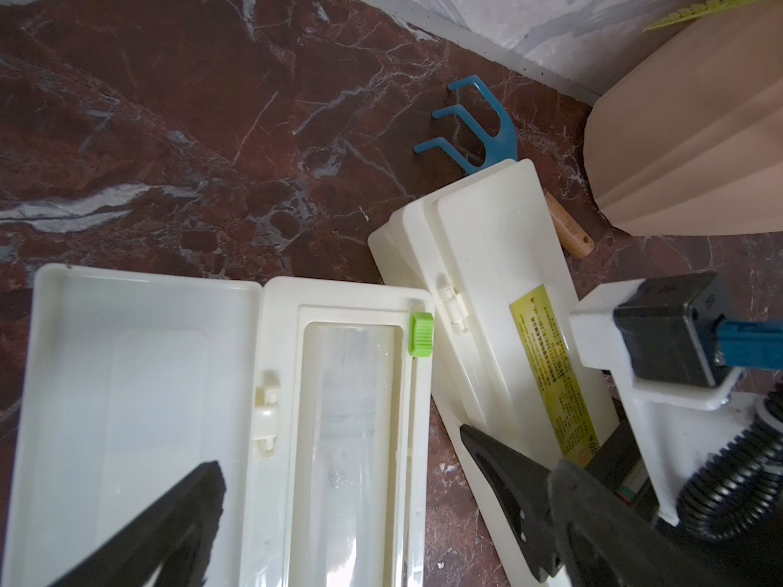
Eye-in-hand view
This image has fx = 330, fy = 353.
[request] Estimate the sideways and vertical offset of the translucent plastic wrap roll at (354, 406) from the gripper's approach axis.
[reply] 0.016 m left / 0.040 m down
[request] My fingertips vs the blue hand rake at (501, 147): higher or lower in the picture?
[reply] lower
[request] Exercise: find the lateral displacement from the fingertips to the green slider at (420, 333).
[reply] 0.019 m right
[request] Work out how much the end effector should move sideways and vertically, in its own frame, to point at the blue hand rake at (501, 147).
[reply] 0.100 m right / 0.064 m up
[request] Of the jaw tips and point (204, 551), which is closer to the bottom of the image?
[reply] point (204, 551)
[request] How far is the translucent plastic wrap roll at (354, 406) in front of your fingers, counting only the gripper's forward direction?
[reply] 0.066 m
